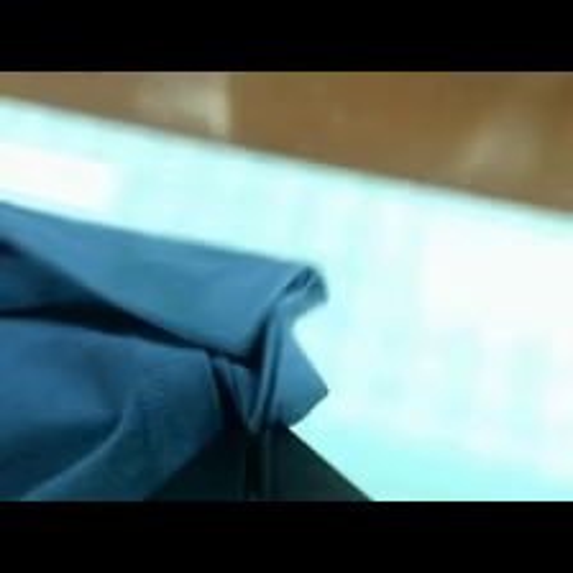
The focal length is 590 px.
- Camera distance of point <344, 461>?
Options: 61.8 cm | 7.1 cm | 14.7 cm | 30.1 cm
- 61.8 cm
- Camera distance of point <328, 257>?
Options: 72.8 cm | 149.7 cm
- 72.8 cm
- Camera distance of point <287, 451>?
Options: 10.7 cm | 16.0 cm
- 16.0 cm
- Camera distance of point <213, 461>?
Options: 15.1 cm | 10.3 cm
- 15.1 cm
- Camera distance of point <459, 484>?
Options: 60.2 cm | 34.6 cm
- 60.2 cm
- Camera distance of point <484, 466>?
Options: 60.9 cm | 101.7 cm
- 60.9 cm
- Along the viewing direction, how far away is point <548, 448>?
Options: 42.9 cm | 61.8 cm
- 61.8 cm
